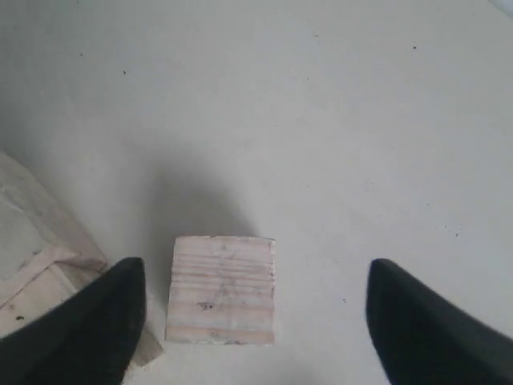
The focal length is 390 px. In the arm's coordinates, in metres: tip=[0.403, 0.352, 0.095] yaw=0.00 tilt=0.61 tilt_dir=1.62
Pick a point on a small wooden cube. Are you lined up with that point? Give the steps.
Small wooden cube: at (221, 293)
Going straight down, the gripper lands at: (254, 282)
Gap right in the image ≈ -0.015 m
Gap up in the image ≈ -0.005 m
Image right, in the arm's axes = (cos(yaw), sin(yaw)) = (cos(0.00), sin(0.00)) = (1.000, 0.000)
Image up, in the arm's axes = (-sin(yaw), cos(yaw)) = (0.000, 1.000)
Move = gap right × image right + gap up × image up = -0.015 × (1.000, 0.000) + (-0.005) × (0.000, 1.000) = (-0.015, -0.005) m
Target = tip + move = (0.403, 0.352) + (-0.015, -0.005) = (0.388, 0.347) m
Distance to move = √((-0.015)² + (-0.005)²) = 0.016 m
Lined up (within 0.02 m)? 0.016 < 0.02, so yes
